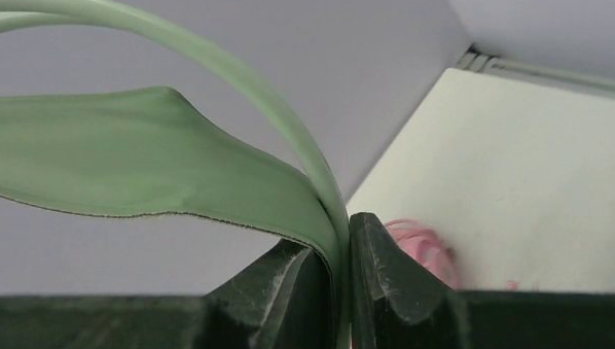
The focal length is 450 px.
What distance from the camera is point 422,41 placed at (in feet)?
2.381

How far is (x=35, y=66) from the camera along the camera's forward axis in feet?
1.662

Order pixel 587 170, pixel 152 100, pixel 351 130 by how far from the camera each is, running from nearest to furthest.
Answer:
pixel 152 100 < pixel 587 170 < pixel 351 130

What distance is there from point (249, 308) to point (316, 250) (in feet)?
0.113

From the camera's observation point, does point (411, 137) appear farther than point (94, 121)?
Yes

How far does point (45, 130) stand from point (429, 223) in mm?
567

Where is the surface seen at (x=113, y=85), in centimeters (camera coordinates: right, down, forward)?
(-22.8, -10.5, 54.5)

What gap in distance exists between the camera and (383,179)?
73.1 centimetres

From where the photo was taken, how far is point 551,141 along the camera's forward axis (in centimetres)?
55.4

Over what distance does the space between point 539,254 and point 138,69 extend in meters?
0.519

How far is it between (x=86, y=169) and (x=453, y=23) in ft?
2.465

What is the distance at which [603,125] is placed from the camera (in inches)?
20.30

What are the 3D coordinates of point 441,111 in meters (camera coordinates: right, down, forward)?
(0.223, -0.104, 0.721)

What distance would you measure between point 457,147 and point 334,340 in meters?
0.597

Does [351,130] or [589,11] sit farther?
[351,130]

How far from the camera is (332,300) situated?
4.30 inches

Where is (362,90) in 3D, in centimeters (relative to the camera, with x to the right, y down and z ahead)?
(8.9, -13.5, 70.7)

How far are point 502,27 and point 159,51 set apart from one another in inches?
20.04

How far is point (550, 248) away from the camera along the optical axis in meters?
0.485

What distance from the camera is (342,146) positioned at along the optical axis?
0.726m

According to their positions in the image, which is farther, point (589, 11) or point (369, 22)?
point (369, 22)

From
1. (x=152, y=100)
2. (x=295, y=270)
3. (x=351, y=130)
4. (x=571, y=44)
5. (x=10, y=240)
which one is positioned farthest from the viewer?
(x=351, y=130)

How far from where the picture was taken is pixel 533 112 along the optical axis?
59.6cm
